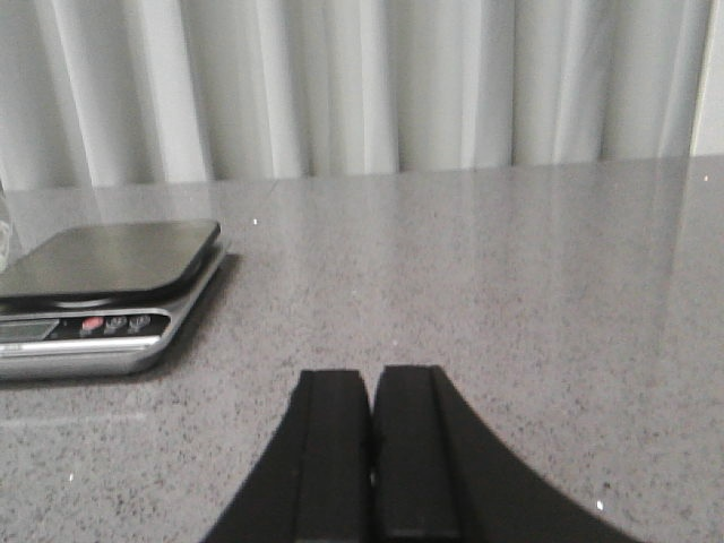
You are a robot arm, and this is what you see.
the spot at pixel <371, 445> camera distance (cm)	9.0
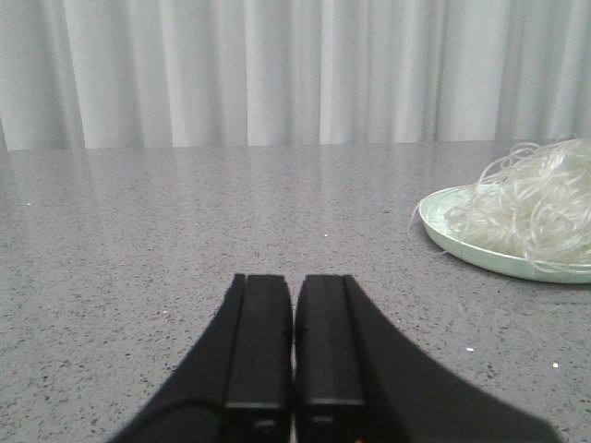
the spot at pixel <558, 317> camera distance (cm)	29.1
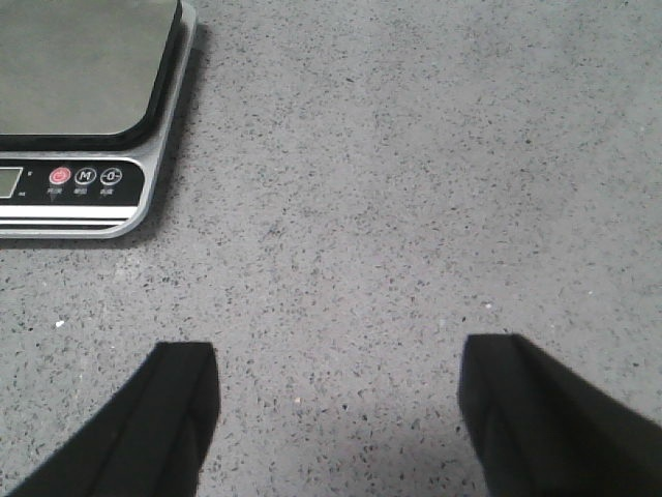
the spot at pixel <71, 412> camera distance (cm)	24.1
